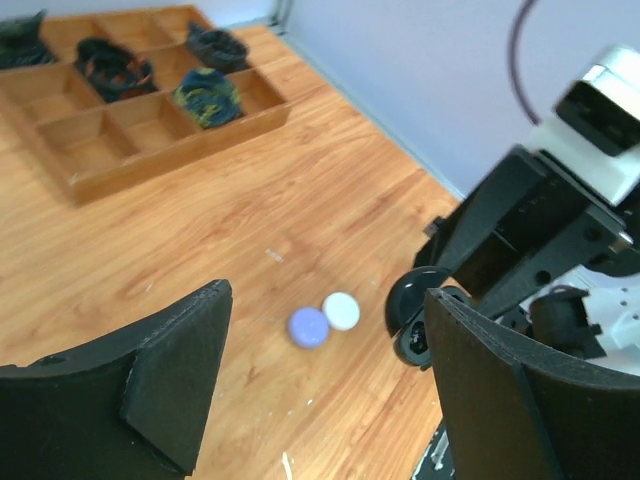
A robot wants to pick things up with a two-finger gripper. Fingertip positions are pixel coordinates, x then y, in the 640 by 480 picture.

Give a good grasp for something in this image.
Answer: [[314, 295], [347, 342]]

